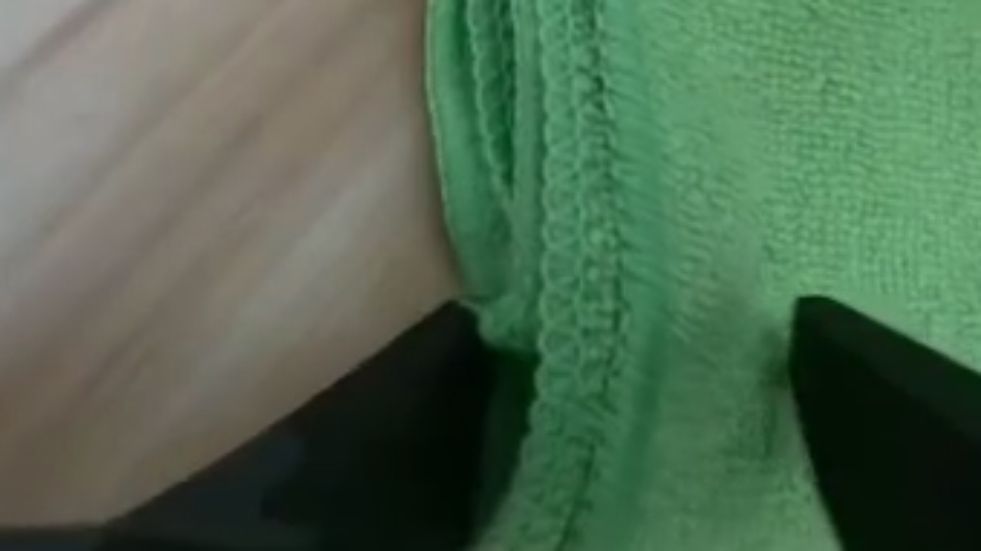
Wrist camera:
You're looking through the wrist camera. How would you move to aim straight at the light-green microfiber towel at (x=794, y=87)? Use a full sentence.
The move is 0.021 m to the right and 0.027 m up.
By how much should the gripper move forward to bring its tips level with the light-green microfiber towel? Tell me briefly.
Approx. 0.016 m.
